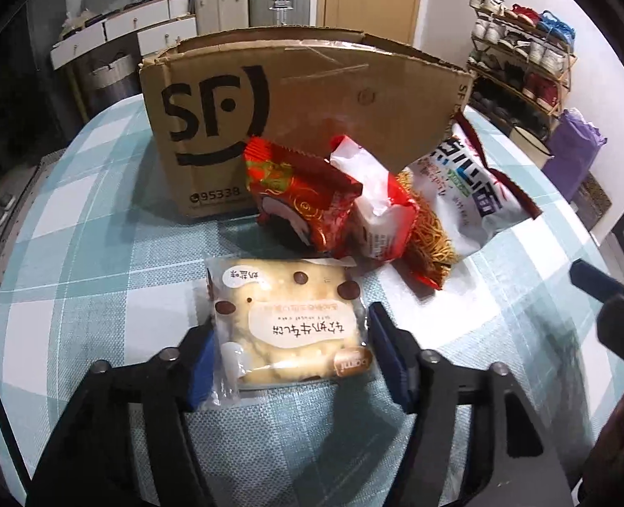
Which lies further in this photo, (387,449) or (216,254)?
(216,254)

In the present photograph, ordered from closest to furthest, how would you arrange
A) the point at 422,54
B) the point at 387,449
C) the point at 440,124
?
the point at 387,449 < the point at 440,124 < the point at 422,54

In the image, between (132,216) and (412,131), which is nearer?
(412,131)

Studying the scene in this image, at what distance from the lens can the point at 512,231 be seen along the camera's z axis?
0.165 meters

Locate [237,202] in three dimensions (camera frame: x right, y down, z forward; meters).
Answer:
(-0.041, -0.028, 0.137)

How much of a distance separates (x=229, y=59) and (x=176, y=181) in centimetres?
6.9

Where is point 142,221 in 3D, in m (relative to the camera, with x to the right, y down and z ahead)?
(-0.114, -0.020, 0.144)

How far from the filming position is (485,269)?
0.142 metres

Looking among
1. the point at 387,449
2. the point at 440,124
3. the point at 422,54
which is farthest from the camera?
the point at 422,54

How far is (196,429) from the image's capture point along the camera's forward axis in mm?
82

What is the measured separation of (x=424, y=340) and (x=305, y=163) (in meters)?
0.100

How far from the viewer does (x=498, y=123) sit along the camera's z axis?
1.107 metres

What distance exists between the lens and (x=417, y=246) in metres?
0.117

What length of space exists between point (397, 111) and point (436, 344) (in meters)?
0.117

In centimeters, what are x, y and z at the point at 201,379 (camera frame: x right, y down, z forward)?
(-3.5, 4.1, 6.9)

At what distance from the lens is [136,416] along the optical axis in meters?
0.079

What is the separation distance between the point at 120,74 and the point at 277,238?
1.727 m

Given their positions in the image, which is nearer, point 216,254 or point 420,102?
point 420,102

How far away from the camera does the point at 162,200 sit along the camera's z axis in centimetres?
15.6

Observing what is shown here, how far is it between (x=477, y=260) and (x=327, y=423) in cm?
13.4

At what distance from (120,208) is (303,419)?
0.599 feet

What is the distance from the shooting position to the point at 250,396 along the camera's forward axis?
95mm

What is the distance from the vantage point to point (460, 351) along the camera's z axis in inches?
4.36
